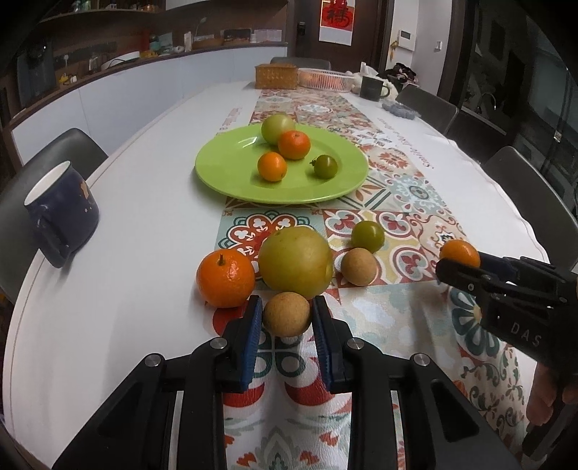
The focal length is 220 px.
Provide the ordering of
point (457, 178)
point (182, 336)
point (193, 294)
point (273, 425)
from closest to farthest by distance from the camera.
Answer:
point (273, 425)
point (182, 336)
point (193, 294)
point (457, 178)

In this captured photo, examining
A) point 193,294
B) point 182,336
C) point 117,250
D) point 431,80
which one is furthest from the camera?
point 431,80

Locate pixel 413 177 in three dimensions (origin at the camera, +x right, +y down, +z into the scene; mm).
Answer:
(196, -106, 293)

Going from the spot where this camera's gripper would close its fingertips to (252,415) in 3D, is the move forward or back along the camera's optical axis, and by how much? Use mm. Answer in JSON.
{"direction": "back", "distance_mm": 26}

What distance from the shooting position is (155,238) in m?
0.191

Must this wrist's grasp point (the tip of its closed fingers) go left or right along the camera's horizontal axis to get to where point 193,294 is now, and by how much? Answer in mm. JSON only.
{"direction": "left", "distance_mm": 71}

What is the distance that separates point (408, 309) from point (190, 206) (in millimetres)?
231

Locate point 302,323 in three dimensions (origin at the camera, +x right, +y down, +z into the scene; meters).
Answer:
(0.008, 0.040, 0.111)

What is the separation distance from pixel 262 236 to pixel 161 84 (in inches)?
65.62

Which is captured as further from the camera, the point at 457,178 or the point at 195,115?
the point at 195,115

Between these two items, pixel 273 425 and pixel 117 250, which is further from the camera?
pixel 117 250

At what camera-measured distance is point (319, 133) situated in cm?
32.2

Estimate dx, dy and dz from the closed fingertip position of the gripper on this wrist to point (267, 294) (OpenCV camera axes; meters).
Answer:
(-0.013, 0.001, 0.029)

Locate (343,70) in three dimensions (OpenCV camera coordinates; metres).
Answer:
(0.592, -1.810, 1.715)

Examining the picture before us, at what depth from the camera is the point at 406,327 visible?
0.472ft

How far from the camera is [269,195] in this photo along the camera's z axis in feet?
0.683

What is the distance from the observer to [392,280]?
0.172 m

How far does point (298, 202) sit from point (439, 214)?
19.2 cm

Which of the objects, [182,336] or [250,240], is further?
[250,240]

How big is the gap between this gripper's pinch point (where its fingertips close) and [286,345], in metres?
0.031

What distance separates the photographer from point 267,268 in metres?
0.134

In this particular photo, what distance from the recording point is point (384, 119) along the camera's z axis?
0.503 m

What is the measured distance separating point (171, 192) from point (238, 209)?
0.099 m

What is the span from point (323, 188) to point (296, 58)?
4.268 feet

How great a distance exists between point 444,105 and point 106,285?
39.43 inches

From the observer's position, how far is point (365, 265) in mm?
154

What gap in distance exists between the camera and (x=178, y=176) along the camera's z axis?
0.865 feet
